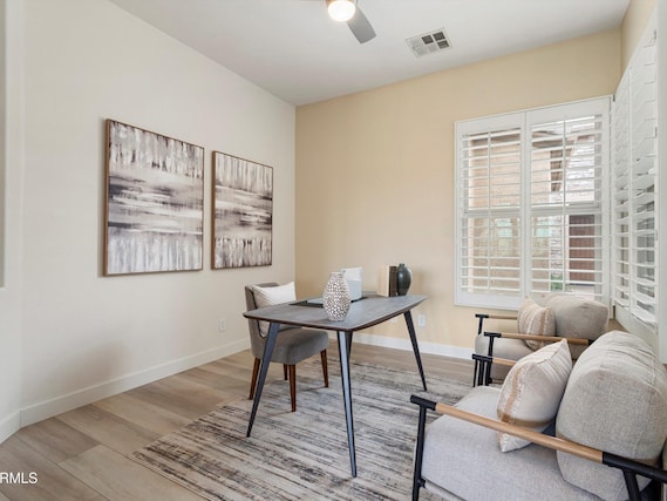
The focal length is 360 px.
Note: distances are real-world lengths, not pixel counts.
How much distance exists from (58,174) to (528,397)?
301 cm

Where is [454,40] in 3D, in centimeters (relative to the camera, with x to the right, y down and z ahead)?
(109, -191, 326)

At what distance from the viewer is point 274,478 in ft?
5.89

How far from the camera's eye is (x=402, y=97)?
4075mm

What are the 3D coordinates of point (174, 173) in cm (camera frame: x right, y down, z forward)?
(-144, -70, 318)

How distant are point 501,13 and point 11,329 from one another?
13.7ft

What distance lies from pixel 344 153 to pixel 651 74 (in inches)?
116

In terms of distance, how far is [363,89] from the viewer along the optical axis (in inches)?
169

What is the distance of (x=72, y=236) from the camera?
98.8 inches

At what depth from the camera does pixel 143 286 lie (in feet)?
9.83

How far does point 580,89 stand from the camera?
3.23 m

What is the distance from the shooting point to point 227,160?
3.77m

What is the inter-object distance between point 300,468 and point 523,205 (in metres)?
2.96

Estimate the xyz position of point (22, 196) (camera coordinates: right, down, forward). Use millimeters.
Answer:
(-1979, -344, 2239)

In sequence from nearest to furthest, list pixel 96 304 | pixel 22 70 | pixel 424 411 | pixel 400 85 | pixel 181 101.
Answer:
pixel 424 411 < pixel 22 70 < pixel 96 304 < pixel 181 101 < pixel 400 85

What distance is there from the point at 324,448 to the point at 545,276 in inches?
100

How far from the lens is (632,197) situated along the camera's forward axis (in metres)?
2.35

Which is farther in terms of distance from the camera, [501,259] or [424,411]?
[501,259]

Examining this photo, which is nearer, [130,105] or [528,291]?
[130,105]

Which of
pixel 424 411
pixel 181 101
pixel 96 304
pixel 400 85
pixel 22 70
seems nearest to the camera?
pixel 424 411

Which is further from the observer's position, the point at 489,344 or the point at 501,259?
the point at 501,259

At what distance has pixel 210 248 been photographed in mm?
3592

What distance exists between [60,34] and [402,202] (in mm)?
3267
